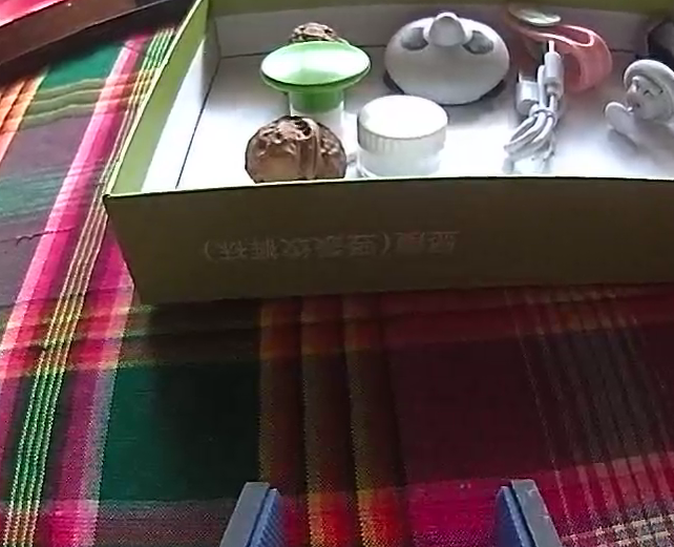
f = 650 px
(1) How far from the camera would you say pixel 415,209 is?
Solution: About 143 mm.
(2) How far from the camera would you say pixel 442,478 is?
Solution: About 128 mm.
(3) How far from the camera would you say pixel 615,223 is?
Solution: About 145 mm.
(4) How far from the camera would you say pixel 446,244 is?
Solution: About 151 mm.
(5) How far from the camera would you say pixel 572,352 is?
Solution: About 149 mm.
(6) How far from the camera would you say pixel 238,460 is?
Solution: About 135 mm.
